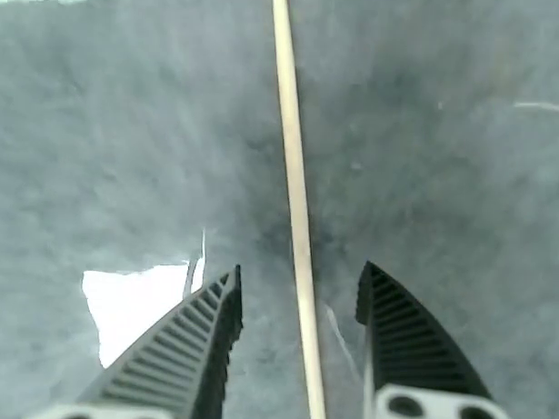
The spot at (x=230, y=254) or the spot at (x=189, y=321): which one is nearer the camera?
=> The spot at (x=189, y=321).
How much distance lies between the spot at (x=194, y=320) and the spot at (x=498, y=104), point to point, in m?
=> 0.121 m.
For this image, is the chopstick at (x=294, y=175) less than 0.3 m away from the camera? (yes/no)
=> Yes.
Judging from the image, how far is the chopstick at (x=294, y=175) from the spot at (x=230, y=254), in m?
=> 0.036 m.
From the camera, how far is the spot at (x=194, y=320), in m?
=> 0.101 m.
